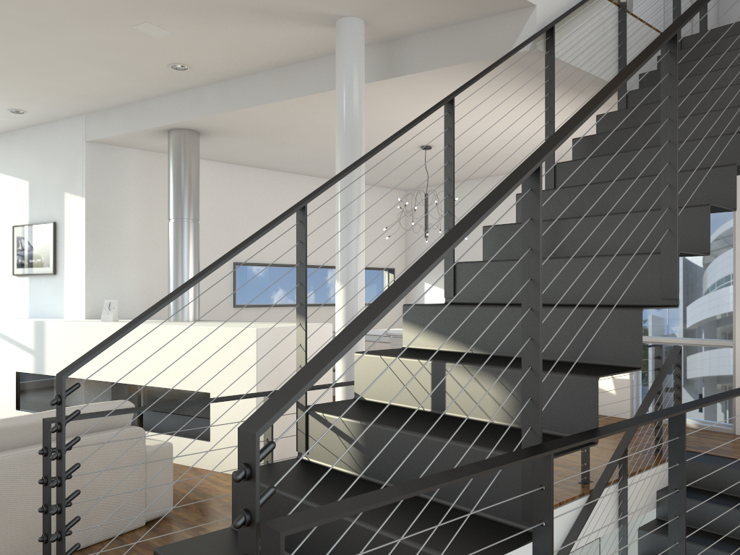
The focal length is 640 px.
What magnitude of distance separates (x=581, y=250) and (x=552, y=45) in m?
1.21

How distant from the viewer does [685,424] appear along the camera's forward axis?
1.80 meters

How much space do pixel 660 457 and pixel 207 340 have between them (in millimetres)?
2913

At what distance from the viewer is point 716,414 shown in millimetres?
4905

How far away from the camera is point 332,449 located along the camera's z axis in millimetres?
1973

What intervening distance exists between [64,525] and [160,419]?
8.20ft

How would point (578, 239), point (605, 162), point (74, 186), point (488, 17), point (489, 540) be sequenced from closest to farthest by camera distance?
point (489, 540), point (578, 239), point (605, 162), point (488, 17), point (74, 186)

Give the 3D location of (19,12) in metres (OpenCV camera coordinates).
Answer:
(-1.71, -1.37, 3.11)

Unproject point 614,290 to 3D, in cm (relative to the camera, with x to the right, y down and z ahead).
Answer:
(79, -1, 207)

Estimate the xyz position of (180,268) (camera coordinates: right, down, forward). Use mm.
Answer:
(-1332, -181, 4498)

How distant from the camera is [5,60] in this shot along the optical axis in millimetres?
3747

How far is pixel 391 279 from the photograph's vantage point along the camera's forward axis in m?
7.11

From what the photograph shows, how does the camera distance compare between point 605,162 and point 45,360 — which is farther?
point 45,360

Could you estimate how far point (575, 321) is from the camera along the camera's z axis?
6.24 feet

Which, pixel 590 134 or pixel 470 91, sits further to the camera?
pixel 590 134

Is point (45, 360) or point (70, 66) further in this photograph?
point (45, 360)

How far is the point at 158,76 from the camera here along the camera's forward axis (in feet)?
13.2

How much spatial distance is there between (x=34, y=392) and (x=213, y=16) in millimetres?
3110

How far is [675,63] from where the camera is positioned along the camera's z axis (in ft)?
6.30

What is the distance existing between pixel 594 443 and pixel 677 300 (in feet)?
1.99

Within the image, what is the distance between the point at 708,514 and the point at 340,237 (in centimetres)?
267

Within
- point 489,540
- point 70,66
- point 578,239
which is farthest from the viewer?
point 70,66

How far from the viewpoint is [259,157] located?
547 centimetres
